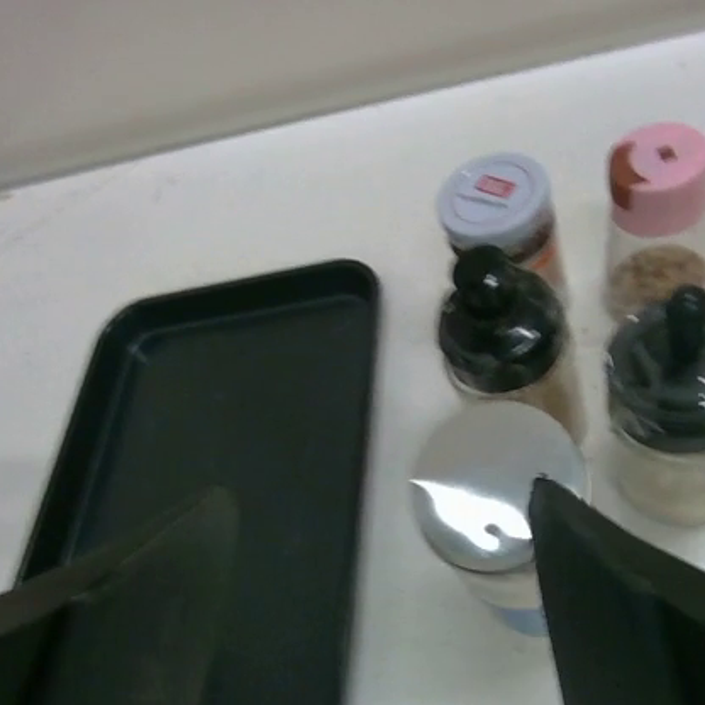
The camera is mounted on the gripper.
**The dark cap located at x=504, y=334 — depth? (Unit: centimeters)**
29 cm

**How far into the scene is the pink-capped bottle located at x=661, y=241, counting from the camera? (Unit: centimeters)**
33 cm

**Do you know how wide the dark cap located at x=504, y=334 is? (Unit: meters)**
0.06 m

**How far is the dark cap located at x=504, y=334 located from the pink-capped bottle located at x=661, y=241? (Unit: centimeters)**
11 cm

